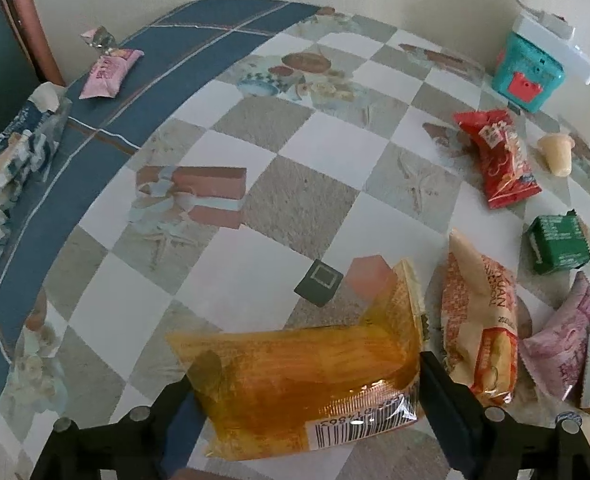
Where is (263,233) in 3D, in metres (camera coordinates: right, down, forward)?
(-0.019, -0.004, 0.182)

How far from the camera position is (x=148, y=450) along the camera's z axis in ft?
0.173

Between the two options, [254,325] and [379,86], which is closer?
[254,325]

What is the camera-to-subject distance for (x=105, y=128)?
0.237 m

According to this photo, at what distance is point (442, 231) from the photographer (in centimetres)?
18.4

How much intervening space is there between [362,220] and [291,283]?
0.203 feet

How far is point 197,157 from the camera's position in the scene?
0.211 m

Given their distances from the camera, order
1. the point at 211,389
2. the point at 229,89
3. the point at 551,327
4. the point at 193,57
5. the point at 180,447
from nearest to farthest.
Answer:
the point at 180,447 → the point at 211,389 → the point at 551,327 → the point at 229,89 → the point at 193,57

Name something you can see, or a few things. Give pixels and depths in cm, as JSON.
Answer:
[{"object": "orange packet", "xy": [301, 379], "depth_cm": 8.8}]

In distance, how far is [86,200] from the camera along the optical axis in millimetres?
198

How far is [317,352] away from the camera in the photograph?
0.097 meters

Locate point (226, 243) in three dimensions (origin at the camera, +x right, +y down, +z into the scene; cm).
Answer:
(-4.3, 0.1, 17.9)

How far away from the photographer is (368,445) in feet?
0.415

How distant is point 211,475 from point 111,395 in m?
0.079

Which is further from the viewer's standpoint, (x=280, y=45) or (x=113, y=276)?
(x=280, y=45)

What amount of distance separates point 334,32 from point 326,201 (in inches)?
10.79

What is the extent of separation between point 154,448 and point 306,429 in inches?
2.04

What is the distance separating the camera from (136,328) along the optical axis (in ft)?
0.510
